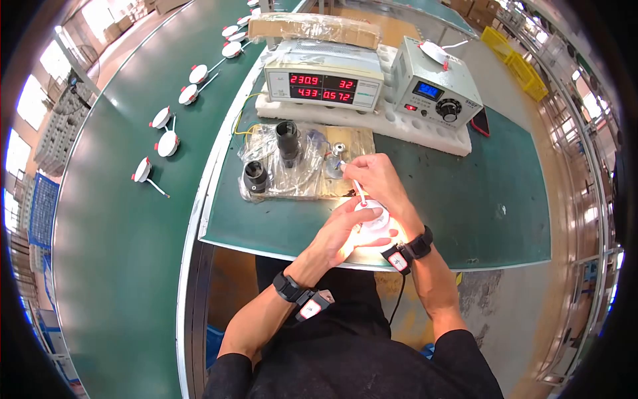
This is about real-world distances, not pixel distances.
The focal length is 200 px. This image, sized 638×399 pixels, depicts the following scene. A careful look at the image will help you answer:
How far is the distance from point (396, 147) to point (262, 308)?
1.425ft

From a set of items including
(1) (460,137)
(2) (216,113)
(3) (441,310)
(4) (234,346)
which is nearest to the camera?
(4) (234,346)

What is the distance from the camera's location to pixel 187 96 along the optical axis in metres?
0.478

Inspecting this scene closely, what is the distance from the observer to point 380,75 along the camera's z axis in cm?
30.2

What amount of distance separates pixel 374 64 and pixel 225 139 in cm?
37.2

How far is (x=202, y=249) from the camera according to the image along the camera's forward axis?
422 millimetres

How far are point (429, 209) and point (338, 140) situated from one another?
25.4cm

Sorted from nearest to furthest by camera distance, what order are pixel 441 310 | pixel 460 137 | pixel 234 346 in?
pixel 234 346 < pixel 441 310 < pixel 460 137

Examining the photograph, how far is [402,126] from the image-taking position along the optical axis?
412 mm

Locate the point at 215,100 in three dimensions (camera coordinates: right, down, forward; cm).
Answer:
(-30.6, -29.0, 51.0)

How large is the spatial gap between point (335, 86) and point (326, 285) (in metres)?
0.444

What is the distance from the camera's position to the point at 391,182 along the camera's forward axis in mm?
317

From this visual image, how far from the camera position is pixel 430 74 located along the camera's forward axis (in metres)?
0.310

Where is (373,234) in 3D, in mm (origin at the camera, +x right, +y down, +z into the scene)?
(95, 63, 329)

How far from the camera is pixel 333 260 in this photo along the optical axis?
0.310 metres

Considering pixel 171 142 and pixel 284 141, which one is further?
pixel 171 142

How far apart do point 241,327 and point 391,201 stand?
32.4 cm

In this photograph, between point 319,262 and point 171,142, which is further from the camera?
point 171,142

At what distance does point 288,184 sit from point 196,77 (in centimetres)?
53.4

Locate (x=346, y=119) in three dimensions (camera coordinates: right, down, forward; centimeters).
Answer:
(6.5, -16.9, 42.5)

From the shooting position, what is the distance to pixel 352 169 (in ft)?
1.184

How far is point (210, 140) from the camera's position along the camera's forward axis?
463 millimetres
